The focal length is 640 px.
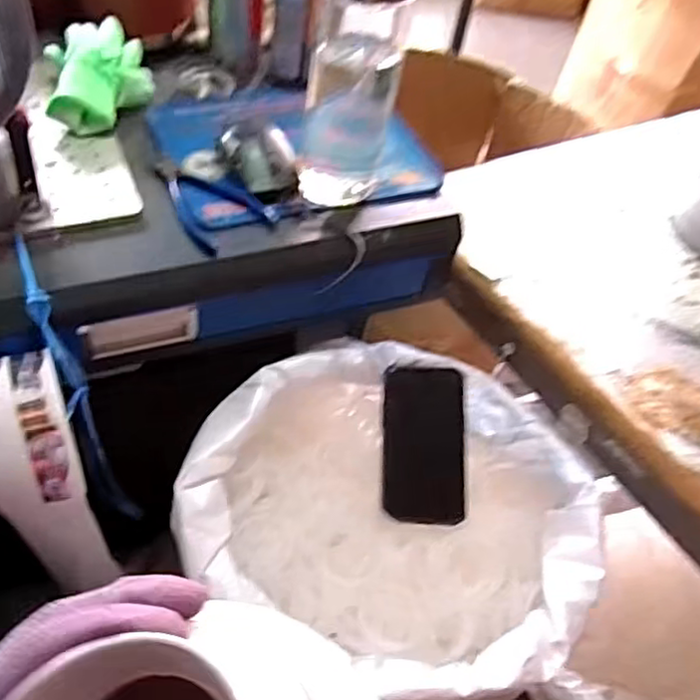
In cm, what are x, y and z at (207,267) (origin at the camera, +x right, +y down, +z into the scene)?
(-12.8, -7.0, 57.8)

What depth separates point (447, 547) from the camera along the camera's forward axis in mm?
636

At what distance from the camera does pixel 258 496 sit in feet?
2.121

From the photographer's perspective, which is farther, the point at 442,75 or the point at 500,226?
the point at 442,75

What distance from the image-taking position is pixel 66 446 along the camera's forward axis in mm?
473

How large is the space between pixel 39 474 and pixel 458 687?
0.377 metres

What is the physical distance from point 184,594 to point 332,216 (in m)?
0.474

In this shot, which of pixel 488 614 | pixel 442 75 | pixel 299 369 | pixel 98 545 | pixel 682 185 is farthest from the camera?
pixel 442 75

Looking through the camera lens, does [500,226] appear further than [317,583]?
Yes

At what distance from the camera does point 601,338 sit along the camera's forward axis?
0.714 meters

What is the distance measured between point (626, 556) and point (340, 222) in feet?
2.088

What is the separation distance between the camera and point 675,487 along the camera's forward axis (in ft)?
1.904

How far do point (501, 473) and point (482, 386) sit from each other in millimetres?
94

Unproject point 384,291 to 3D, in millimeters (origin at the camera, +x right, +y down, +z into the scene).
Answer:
(28, -52, 683)

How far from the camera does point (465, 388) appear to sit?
2.335 ft

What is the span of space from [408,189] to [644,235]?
1.046 ft

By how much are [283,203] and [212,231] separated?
80mm

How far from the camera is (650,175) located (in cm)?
94.3

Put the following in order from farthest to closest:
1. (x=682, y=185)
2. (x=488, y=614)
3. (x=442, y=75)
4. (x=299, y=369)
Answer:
(x=442, y=75)
(x=682, y=185)
(x=299, y=369)
(x=488, y=614)

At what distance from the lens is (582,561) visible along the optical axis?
59.0 centimetres

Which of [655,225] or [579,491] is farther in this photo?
[655,225]

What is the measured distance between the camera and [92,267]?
54.4 cm

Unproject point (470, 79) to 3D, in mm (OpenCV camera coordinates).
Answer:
(211, -504, 1450)
